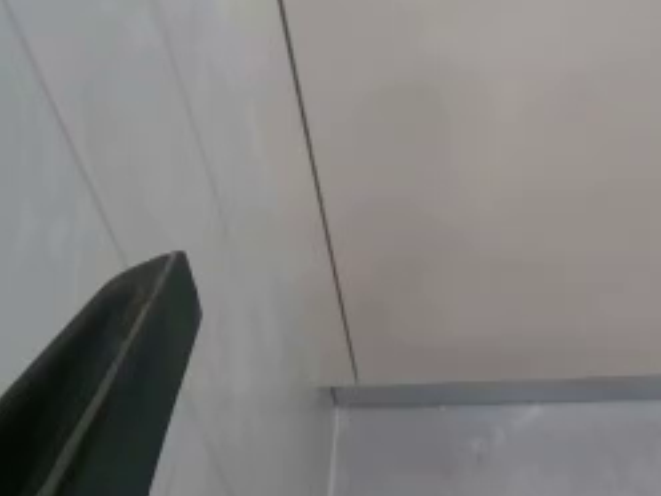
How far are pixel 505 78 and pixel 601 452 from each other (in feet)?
1.33

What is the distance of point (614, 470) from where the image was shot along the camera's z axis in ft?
2.42

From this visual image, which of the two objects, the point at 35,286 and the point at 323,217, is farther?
the point at 323,217

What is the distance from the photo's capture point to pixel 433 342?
2.178 feet

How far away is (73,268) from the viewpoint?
11.06 inches

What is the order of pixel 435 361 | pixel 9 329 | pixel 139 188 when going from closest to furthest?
pixel 9 329 → pixel 139 188 → pixel 435 361

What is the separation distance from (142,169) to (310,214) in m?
0.24

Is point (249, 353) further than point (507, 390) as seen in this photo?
No

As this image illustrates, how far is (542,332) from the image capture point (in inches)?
25.70

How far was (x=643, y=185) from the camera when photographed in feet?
1.78

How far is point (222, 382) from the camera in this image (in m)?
0.43

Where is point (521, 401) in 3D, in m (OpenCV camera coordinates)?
(0.179, 0.143, 0.794)

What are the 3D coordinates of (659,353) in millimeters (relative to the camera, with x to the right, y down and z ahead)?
(266, 84, 670)

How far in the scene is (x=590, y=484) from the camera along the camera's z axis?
0.73 metres

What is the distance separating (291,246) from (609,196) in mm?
211

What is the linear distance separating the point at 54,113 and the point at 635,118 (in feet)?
1.16

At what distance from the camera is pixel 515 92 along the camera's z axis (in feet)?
1.63
